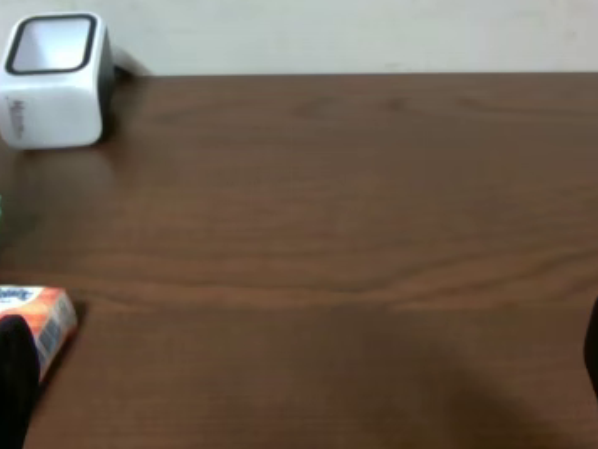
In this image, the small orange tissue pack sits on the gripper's left.
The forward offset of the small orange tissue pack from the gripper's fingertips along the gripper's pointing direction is 15.7 cm.
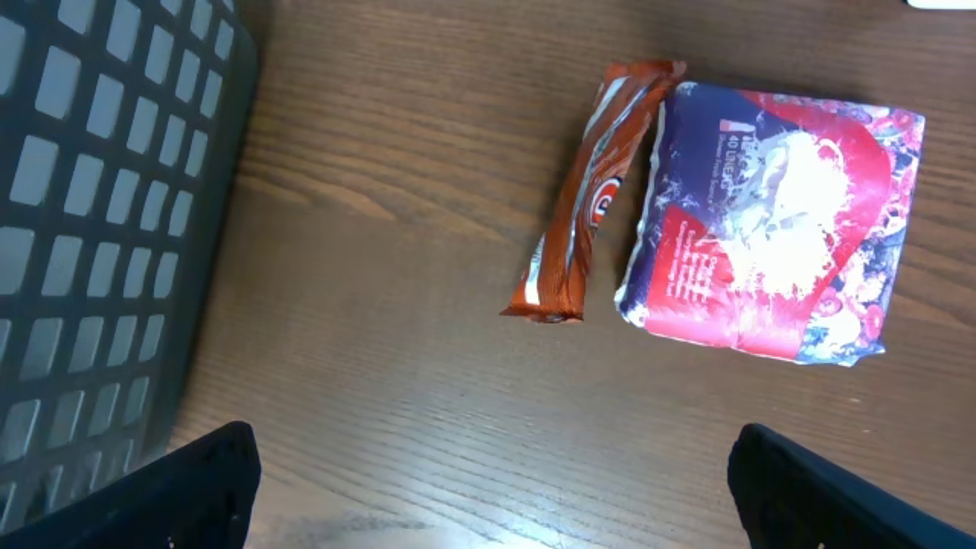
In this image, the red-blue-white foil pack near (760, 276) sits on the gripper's right.
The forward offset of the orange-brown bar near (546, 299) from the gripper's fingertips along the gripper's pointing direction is 16.5 cm.
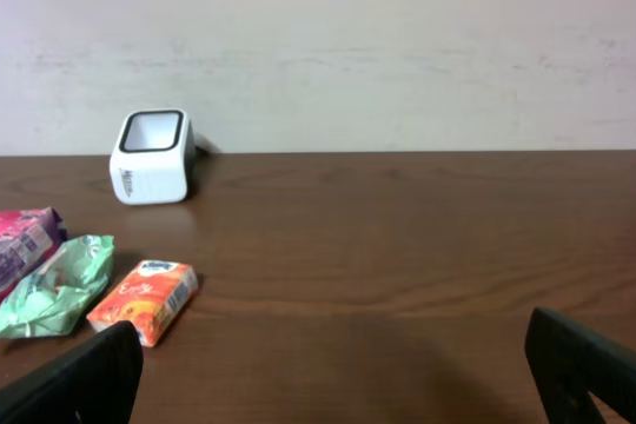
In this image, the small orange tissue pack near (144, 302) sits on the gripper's left.
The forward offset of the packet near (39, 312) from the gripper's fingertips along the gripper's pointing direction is 15.0 cm.
